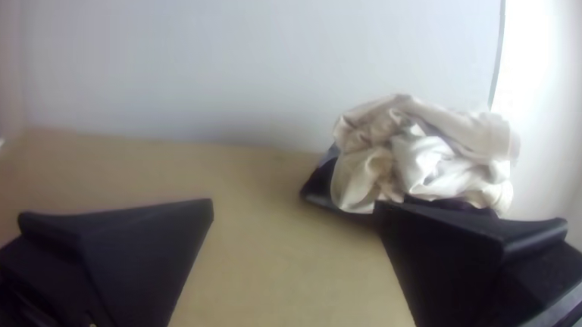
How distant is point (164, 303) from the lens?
6.7cm

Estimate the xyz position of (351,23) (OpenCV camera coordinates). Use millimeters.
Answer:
(146, -338, 552)

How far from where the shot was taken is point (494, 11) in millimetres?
481

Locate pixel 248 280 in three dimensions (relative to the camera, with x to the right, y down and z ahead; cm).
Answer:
(-4.8, 13.2, 26.9)

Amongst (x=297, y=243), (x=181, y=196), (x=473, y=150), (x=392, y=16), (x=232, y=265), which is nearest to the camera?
(x=473, y=150)

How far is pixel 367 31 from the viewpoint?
1.830ft

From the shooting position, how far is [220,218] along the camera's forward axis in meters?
0.36

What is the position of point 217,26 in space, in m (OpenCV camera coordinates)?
(-0.188, -0.341, 0.569)

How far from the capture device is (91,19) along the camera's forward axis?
545mm

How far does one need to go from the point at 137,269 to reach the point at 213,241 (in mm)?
278

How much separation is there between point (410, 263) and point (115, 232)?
8.7cm

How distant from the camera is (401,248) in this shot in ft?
0.27

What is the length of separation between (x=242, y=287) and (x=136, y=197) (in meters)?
0.24

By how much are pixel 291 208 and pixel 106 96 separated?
70.7 centimetres

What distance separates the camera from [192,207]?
8.7cm

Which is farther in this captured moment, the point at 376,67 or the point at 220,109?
the point at 220,109

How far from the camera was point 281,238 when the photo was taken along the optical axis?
0.33 metres

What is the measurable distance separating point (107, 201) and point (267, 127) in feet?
1.45

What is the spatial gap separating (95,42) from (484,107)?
122.8 cm

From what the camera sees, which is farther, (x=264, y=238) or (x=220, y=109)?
(x=220, y=109)

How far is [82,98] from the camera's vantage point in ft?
2.19

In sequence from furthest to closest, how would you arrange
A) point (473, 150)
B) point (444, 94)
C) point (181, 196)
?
point (444, 94), point (181, 196), point (473, 150)
